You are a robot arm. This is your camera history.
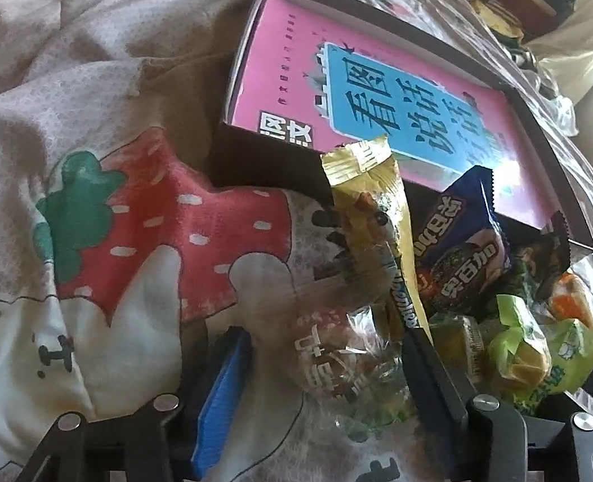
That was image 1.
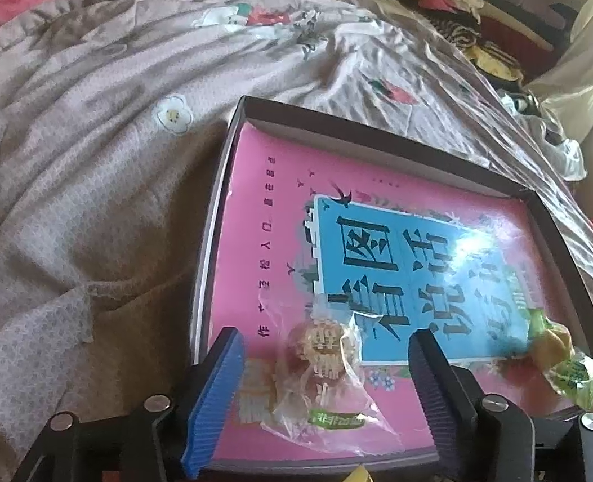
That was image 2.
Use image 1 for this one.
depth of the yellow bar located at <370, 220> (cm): 10.9
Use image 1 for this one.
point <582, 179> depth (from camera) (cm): 33.9
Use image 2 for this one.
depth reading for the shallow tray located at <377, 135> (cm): 26.2
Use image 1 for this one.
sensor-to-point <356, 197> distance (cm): 10.8
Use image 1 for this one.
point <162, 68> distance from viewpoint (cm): 17.0
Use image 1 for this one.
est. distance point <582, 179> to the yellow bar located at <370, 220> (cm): 42.5
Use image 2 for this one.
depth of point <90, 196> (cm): 16.4
